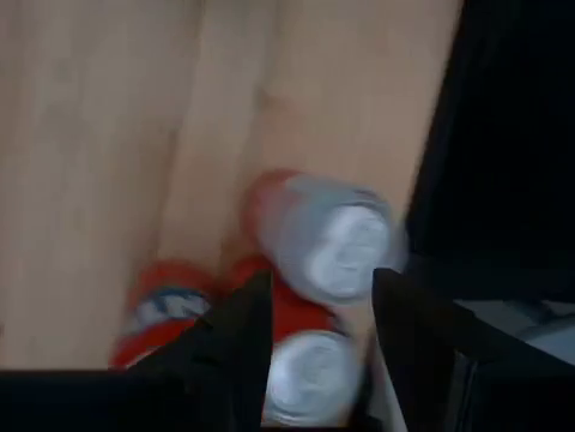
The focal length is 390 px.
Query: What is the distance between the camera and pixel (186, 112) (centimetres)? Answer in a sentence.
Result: From the lens, pixel (186, 112) is about 27.2 centimetres away.
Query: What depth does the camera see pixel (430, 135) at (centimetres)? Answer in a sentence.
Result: The distance from the camera to pixel (430, 135) is 33.4 centimetres.
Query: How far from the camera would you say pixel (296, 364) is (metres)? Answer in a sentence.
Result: From the lens, pixel (296, 364) is about 0.193 metres away.
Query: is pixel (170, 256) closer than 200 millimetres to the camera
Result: No
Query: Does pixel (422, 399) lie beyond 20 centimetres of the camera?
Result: No
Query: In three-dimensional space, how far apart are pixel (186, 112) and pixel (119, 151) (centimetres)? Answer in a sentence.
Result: The distance from pixel (186, 112) to pixel (119, 151) is 5.3 centimetres.
